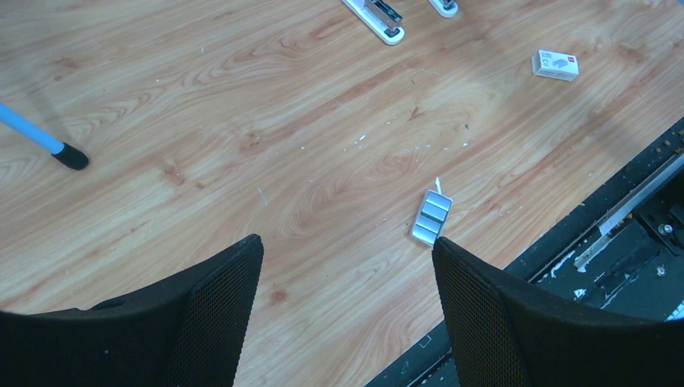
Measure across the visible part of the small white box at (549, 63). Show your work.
Actual span ≈ 6.1 cm
Opposite edges: (532, 61), (579, 69)
Span in the image = √((579 − 532)² + (69 − 61)²) = 48 px
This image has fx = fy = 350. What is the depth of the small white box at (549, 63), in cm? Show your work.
Depth = focal length × actual span / span in the image = 350 × 6.1 / 48 = 44.5 cm
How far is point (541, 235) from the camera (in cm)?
39.8
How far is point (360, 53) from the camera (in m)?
0.442
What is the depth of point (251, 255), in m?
0.131
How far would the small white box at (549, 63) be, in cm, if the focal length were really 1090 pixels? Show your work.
Depth = focal length × actual span / span in the image = 1090 × 6.1 / 48 = 138.5 cm
